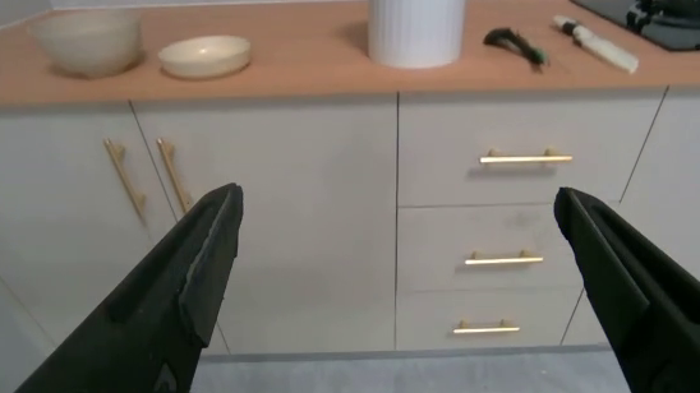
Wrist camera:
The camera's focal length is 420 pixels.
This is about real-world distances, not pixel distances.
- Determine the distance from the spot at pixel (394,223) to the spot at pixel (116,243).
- 503 millimetres
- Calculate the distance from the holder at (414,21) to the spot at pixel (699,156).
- 492 millimetres
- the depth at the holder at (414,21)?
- 538 millimetres
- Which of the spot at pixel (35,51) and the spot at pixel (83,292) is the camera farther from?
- the spot at pixel (83,292)
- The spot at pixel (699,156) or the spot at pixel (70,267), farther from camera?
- the spot at pixel (70,267)
